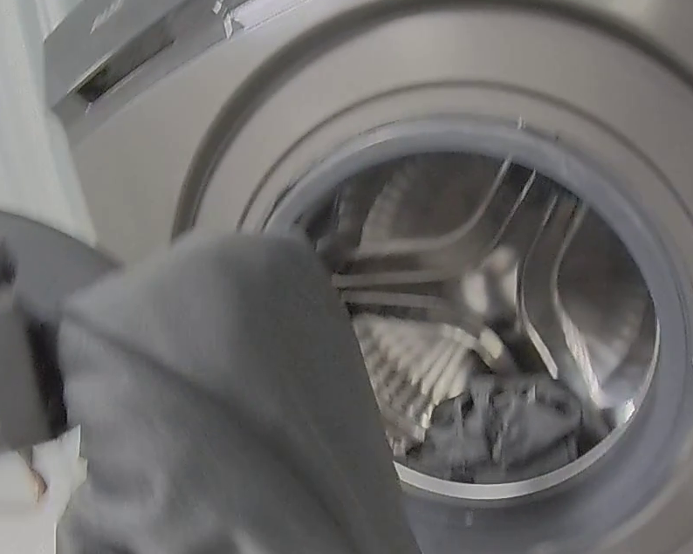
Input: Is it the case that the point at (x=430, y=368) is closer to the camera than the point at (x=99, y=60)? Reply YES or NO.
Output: NO
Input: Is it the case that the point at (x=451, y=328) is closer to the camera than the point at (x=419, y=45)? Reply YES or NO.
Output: NO
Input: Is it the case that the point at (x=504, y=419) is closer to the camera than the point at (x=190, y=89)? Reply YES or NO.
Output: NO
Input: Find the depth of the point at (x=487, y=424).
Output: 0.419 meters
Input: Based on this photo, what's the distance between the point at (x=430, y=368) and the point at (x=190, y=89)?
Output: 0.436 meters
